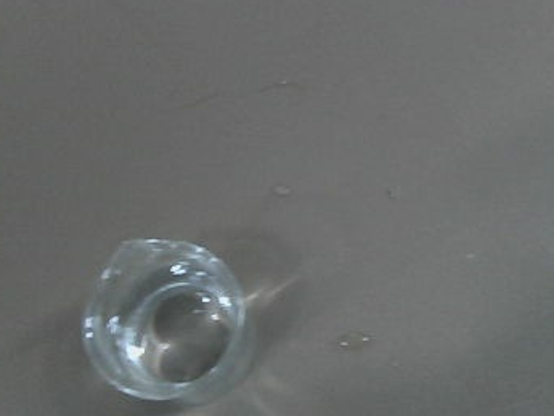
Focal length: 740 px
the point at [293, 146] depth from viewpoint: 31.6 cm.
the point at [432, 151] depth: 31.2 cm.
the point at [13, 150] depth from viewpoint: 32.3 cm.
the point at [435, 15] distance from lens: 33.2 cm.
